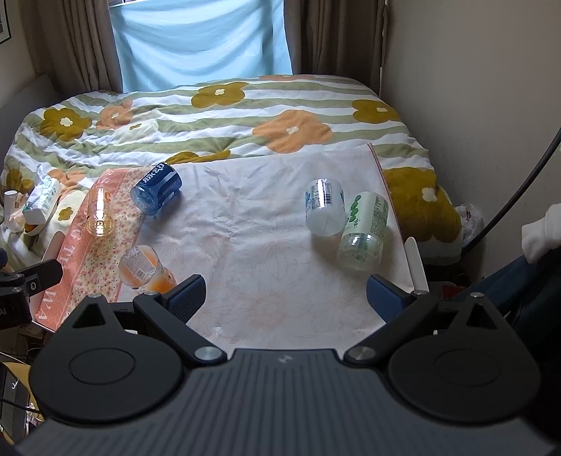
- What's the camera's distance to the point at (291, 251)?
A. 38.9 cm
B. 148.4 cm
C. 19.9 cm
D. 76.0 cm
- A. 38.9 cm
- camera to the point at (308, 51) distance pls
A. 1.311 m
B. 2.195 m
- A. 1.311 m
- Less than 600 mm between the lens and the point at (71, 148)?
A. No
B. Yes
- A. No
